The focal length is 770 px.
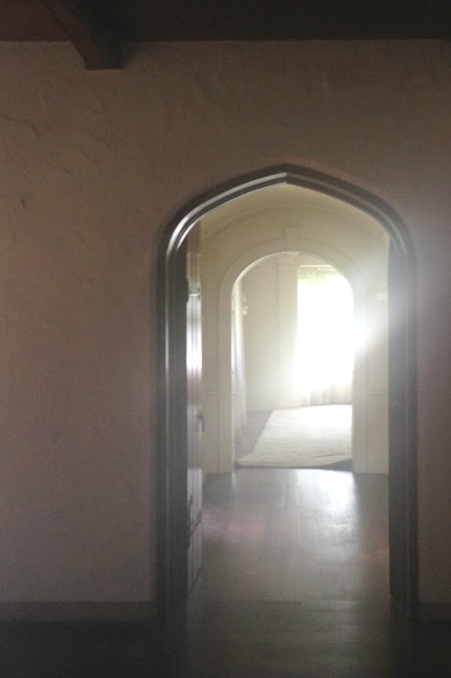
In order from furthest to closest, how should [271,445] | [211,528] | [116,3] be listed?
1. [271,445]
2. [211,528]
3. [116,3]

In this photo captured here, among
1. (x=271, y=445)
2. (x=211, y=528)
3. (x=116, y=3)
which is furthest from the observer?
(x=271, y=445)

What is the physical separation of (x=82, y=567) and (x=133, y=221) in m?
1.82

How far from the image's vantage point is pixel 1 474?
404cm

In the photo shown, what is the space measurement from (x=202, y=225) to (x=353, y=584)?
14.8 ft

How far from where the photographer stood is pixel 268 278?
15.8 m

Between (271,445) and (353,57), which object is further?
(271,445)

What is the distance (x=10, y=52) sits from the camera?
13.4ft

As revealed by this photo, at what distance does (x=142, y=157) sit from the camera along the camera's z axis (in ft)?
13.3

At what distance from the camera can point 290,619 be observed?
414 centimetres

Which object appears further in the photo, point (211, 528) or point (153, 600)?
point (211, 528)

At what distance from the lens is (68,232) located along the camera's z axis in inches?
159

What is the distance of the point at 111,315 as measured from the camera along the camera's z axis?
4035 mm

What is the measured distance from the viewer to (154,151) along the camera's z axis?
4.06 metres

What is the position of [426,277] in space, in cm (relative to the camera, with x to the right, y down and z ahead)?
(104, -32, 401)

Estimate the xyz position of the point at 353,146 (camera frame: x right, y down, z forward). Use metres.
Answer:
(0.67, -1.01, 4.04)

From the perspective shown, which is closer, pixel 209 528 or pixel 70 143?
pixel 70 143

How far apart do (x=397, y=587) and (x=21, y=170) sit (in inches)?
121

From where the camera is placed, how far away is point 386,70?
4027 mm

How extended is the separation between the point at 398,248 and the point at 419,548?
5.19 ft

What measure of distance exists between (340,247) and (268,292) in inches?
279

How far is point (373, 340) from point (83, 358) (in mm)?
4961

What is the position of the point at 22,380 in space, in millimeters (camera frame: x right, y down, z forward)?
(-1059, 214, 4043)
